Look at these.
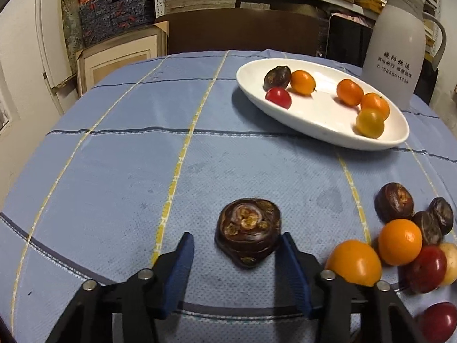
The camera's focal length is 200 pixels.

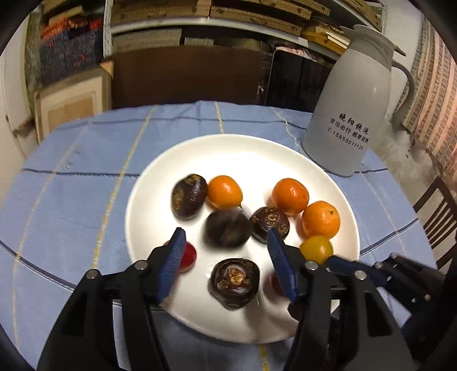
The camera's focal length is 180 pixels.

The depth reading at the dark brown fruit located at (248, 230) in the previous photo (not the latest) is 10.9 cm.
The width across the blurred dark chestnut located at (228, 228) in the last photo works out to 4.4 cm.
